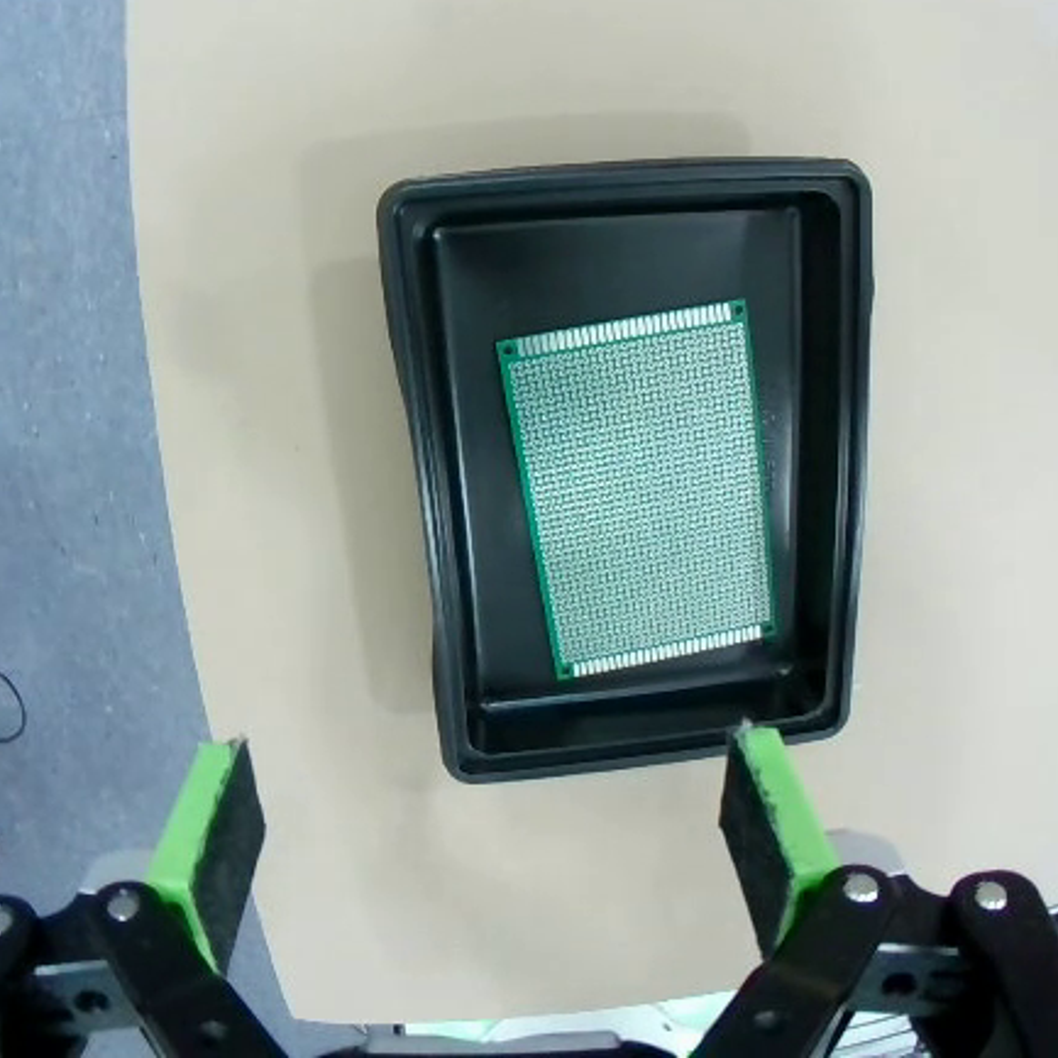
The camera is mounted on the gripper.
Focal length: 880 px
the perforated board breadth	0.080 meters
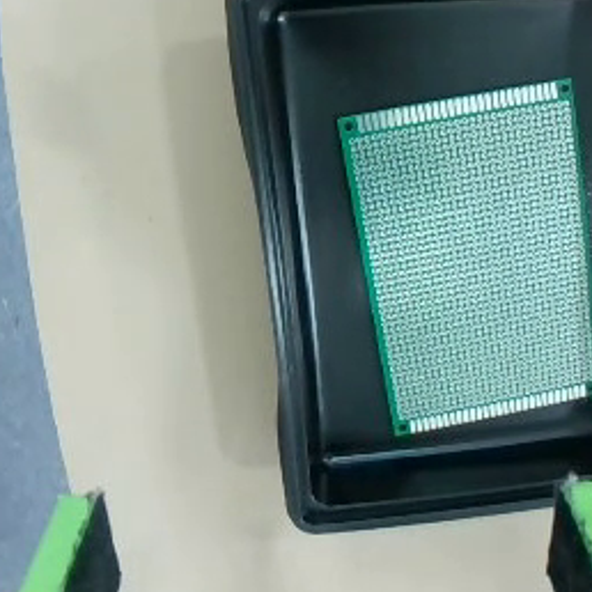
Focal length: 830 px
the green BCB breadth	0.080 meters
